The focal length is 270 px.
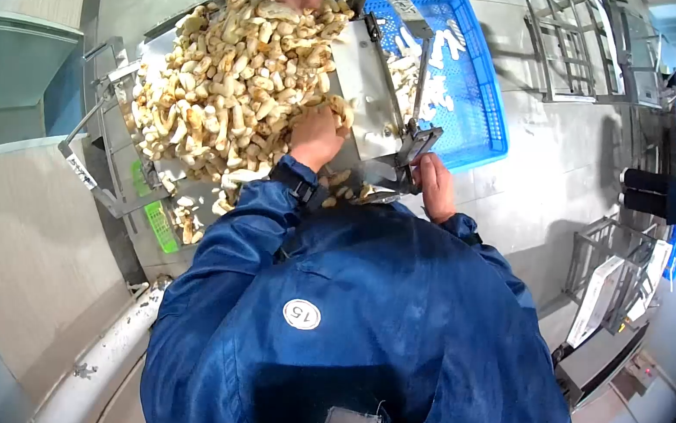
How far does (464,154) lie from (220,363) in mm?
865

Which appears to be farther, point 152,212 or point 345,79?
point 152,212

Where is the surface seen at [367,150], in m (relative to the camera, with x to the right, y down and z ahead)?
(0.062, -0.127, 0.546)

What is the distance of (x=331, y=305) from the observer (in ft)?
0.73

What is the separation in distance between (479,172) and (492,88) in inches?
29.90

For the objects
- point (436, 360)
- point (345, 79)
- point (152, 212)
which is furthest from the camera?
point (152, 212)

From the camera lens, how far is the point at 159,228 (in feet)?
2.44

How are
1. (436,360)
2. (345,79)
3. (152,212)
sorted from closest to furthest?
(436,360), (345,79), (152,212)

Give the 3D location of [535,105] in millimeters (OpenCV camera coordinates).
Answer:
(1245, -637, 1231)

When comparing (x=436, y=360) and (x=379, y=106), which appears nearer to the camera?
(x=436, y=360)

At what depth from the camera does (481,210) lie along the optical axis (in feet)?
4.73

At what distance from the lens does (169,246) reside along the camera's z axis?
0.75 m

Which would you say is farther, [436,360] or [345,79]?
[345,79]

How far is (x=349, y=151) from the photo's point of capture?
0.55 metres

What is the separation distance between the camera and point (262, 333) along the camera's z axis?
0.594 ft

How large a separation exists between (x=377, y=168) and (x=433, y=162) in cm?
15.8

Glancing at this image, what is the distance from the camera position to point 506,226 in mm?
1453

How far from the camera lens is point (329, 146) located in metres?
0.44

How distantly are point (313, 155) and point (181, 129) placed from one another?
0.845 ft

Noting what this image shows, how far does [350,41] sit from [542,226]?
185.2 centimetres

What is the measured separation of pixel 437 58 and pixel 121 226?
191.6cm

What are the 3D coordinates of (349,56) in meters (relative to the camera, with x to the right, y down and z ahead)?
(0.026, -0.322, 0.489)

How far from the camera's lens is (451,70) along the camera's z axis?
0.72 metres
